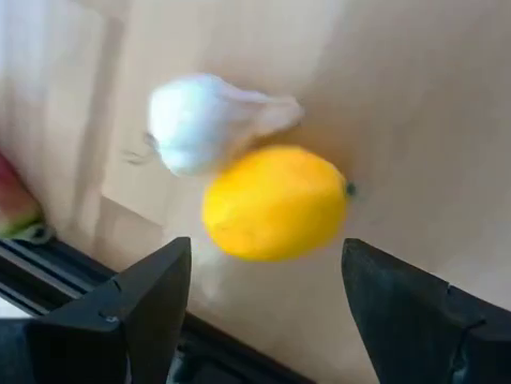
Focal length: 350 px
(1) Based on this photo, does the end effector appear left of the lemon? (yes/no)
Solution: yes
(2) On screen, must the garlic bulb move down or up to reach the lemon?
Solution: down
(3) Is the garlic bulb left of the robot's gripper in this frame? (yes/no)
Solution: yes
(4) Would the gripper's fingertips pass the lemon on a forward move of 2cm? (yes/no)
Solution: no
